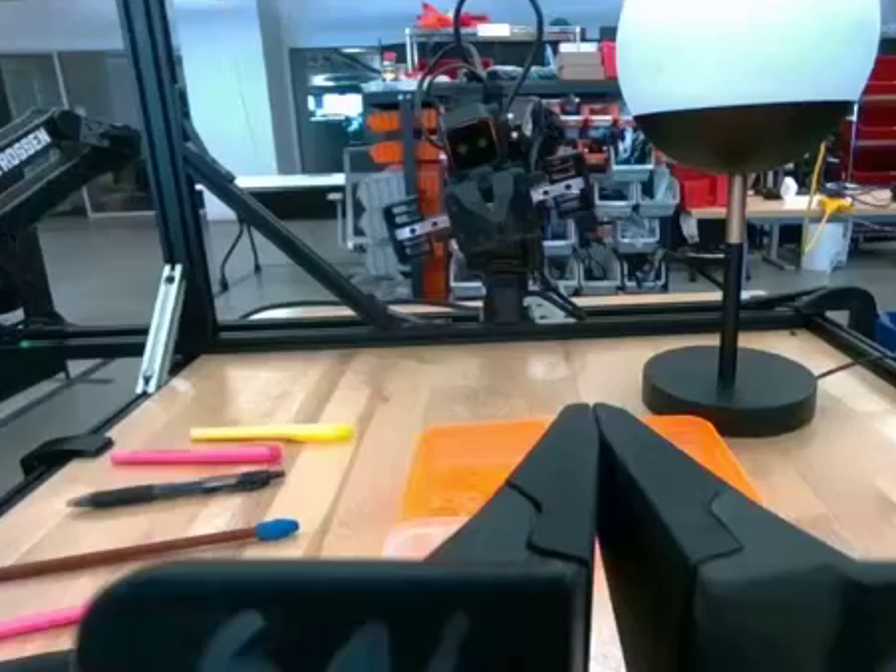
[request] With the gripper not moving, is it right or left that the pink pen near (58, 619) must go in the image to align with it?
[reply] right
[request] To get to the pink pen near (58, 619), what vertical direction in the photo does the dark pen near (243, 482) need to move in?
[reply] down
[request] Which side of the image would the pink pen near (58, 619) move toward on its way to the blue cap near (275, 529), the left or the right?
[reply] right
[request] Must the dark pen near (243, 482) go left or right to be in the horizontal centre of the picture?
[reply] right
